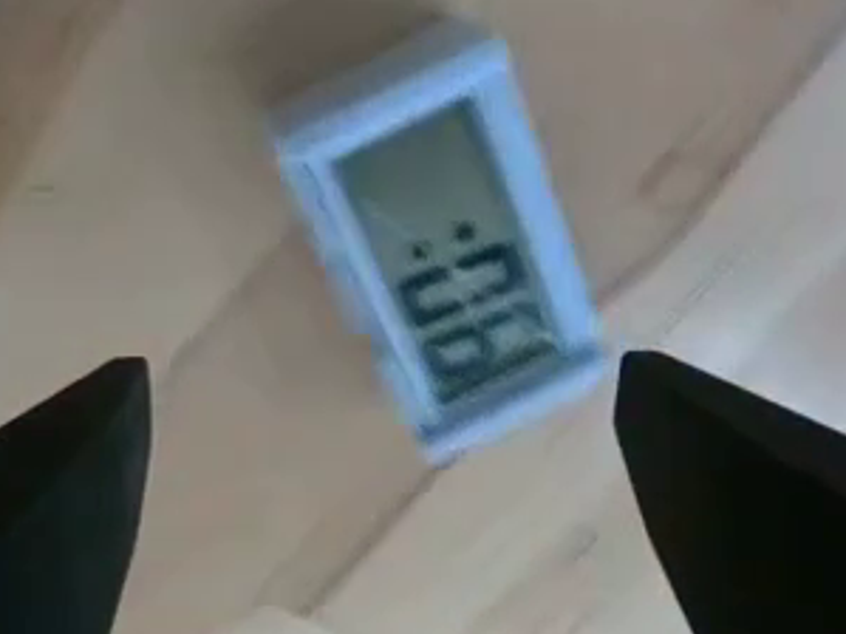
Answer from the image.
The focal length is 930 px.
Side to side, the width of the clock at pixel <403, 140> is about 3.6 cm.
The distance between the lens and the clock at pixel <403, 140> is 13.0 cm.
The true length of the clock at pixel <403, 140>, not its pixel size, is 6.3 cm.
